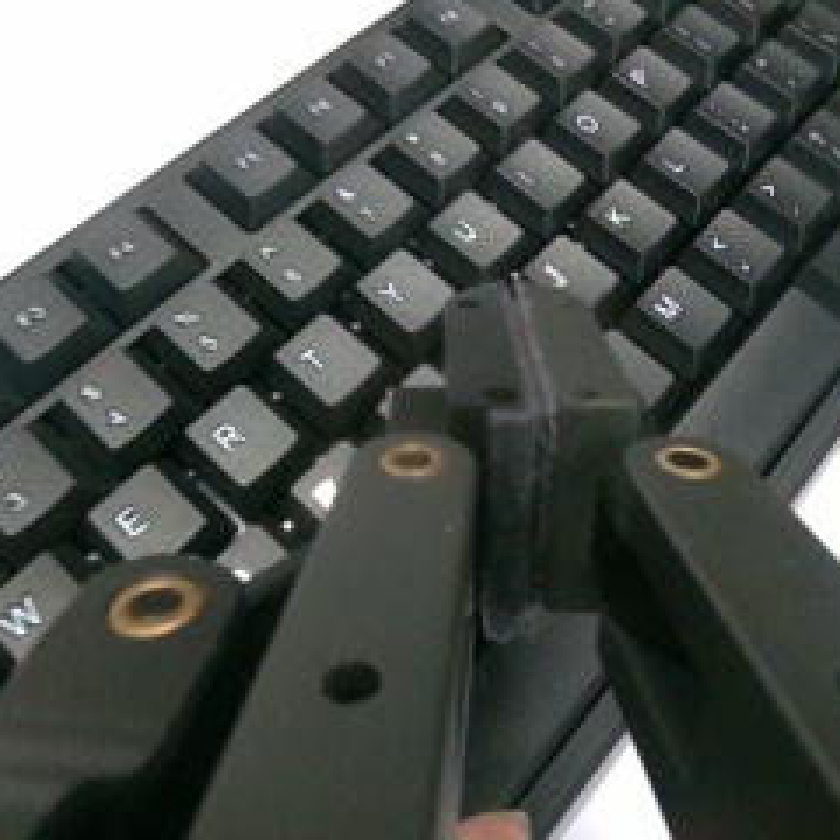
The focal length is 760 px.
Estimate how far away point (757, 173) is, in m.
0.15
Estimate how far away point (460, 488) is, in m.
0.07
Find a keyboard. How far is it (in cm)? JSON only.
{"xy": [761, 271], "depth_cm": 14.2}
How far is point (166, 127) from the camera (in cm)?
17.4
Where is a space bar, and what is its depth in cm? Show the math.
Location: (757, 404)
Edges: (733, 359), (807, 418)
Span in pixels = sqrt((807 - 733)**2 + (418 - 359)**2) = 95 px
True span ~ 1.6 cm
Distance = focal length * true span / span in pixels = 760 * 1.6 / 95 = 12.8 cm
